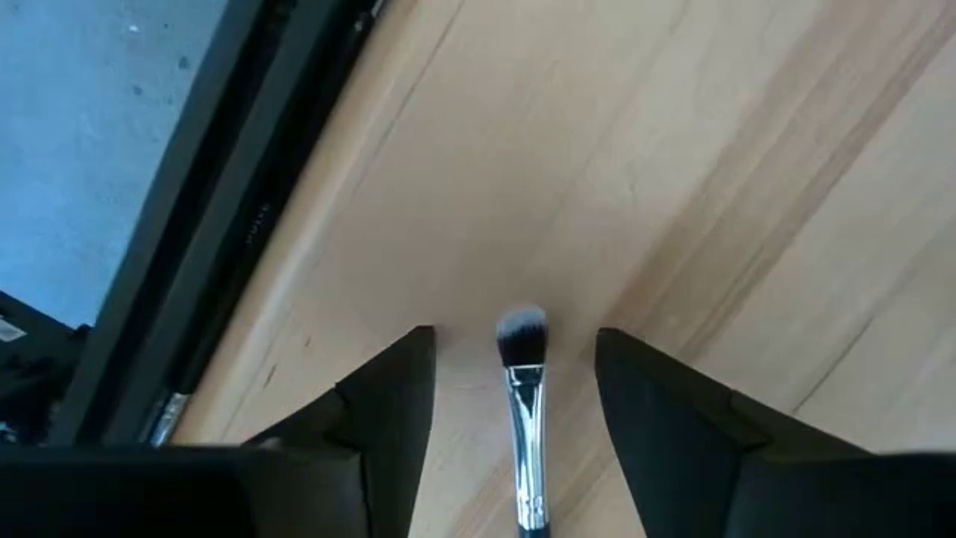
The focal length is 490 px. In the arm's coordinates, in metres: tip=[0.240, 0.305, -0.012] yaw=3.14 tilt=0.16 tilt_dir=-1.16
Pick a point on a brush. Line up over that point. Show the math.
Brush: at (522, 396)
Spot straight below the gripper: (522, 347)
Gap right in the picture ≈ 0.000 m
Gap up in the picture ≈ -0.013 m
Picture right, in the arm's axes = (cos(yaw), sin(yaw)) = (cos(3.14), sin(3.14)) = (-1.000, 0.002)
Picture up, in the arm's axes = (-sin(yaw), cos(yaw)) = (-0.002, -1.000)
Move = gap right · picture right + gap up · picture up = 0.000 · (-1.000, 0.002) + (-0.013) · (-0.002, -1.000) = (0.000, 0.013) m
Goal = tip + move = (0.240, 0.305) + (0.000, 0.013) = (0.240, 0.318) m
Distance to move = √(0.000² + 0.013²) = 0.013 m
Lined up to begin with (within 0.02 m)? 0.013 < 0.02, so yes
